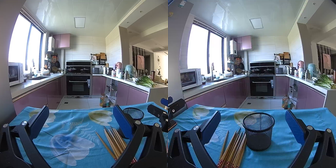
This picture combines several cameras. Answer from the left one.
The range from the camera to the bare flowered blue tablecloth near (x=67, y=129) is 11 inches.
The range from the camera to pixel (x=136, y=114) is 10 inches.
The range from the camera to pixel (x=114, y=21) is 60 inches.
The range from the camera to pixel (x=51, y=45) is 87 inches.
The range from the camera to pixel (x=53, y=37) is 96 inches.
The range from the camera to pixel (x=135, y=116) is 10 inches.
